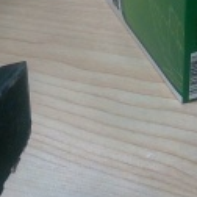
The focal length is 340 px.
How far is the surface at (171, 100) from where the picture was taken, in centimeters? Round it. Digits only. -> 18
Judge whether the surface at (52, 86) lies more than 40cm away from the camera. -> nope
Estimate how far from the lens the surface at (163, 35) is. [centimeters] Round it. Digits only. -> 17
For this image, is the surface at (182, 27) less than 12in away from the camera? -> yep
